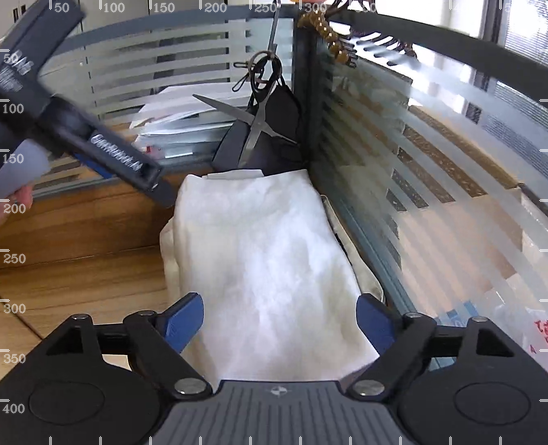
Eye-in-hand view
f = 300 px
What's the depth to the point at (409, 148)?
0.197 m

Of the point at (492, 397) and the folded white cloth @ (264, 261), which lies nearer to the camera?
the point at (492, 397)

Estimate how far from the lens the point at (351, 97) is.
0.258 m

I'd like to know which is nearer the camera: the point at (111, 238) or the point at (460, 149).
the point at (460, 149)

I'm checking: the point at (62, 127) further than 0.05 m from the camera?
yes

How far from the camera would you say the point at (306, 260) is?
0.246 m

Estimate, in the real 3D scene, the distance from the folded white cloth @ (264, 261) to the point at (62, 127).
0.181 m

